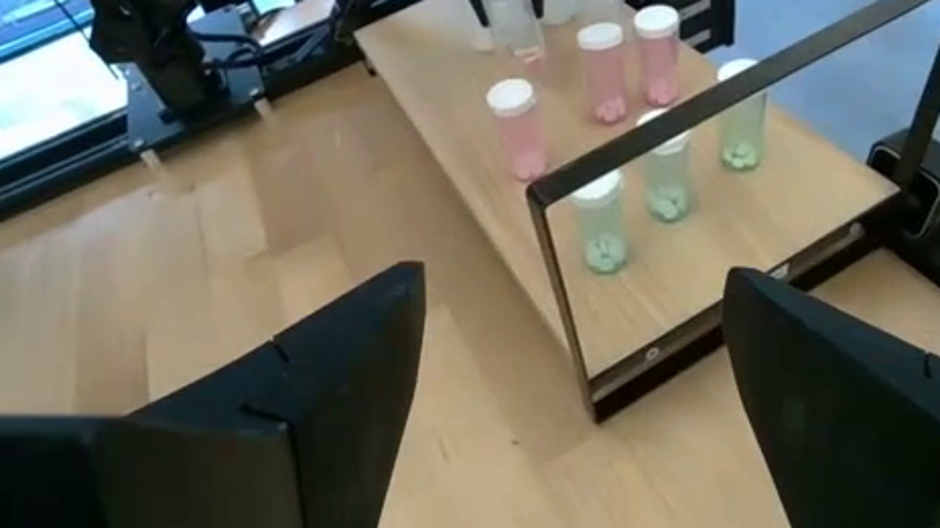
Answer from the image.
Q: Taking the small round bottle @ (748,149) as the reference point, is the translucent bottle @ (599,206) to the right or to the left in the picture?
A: left
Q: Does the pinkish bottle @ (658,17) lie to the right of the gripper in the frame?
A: yep
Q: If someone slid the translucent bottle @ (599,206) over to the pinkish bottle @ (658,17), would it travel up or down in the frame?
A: up
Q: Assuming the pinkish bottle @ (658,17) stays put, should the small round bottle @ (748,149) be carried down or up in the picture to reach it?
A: up
